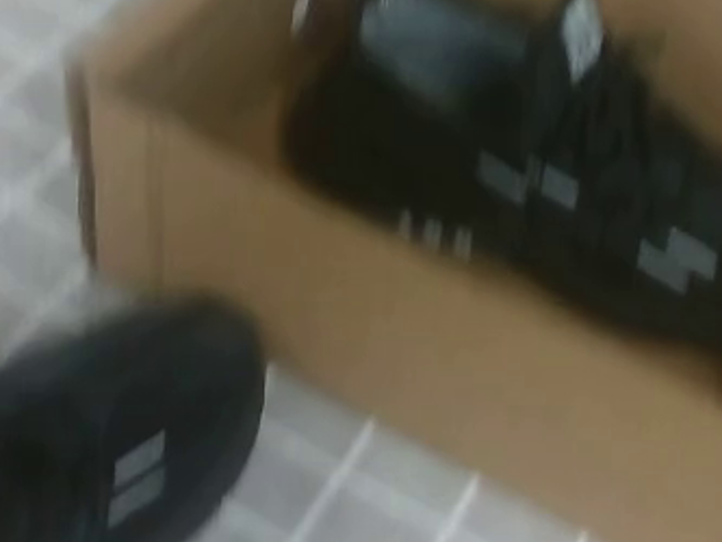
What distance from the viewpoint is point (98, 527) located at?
1.399 ft

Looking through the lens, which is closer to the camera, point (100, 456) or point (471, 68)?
point (100, 456)

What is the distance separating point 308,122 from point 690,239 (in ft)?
0.581

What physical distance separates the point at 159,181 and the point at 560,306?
0.188 metres

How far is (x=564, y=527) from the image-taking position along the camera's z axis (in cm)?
51.5

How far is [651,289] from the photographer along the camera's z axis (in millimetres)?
541

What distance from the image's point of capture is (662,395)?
0.425 metres

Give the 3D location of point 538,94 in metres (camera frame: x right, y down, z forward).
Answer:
(0.073, -0.073, 0.535)

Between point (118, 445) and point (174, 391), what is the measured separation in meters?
0.032

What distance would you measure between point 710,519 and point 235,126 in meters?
0.273

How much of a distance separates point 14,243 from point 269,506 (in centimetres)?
15.9

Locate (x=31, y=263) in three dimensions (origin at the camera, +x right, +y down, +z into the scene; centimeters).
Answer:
(-13.8, -0.3, 54.8)

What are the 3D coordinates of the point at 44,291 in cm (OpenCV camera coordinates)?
(-13.0, 0.8, 54.1)

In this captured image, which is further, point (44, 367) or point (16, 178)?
point (16, 178)

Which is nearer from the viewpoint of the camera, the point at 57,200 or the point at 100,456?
the point at 100,456

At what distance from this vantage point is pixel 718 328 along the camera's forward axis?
1.786ft

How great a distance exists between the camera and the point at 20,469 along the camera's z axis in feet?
1.289

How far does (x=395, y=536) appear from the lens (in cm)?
50.4

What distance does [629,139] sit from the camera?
1.765 ft

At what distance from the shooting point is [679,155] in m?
0.544

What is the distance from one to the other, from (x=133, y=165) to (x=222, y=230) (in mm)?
40
